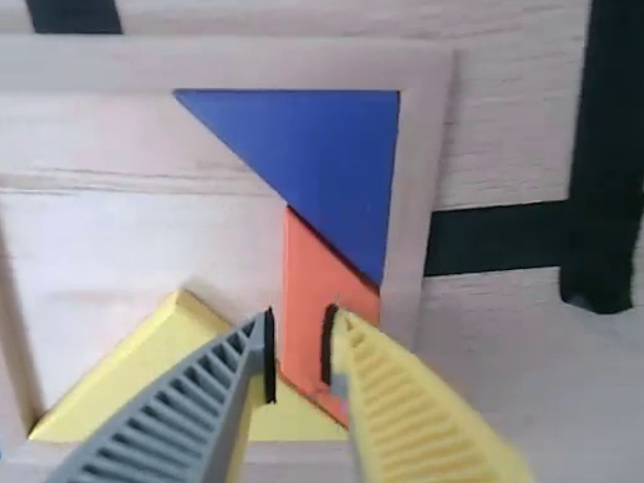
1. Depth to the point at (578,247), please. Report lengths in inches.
6.0 inches.
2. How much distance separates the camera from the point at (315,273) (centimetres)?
14.9 centimetres.
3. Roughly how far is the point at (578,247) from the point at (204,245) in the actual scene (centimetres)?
9.6 centimetres.
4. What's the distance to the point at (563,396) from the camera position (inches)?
6.9 inches.
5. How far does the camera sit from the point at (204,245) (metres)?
0.148 metres.
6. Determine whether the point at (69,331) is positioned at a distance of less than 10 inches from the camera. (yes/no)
Yes.
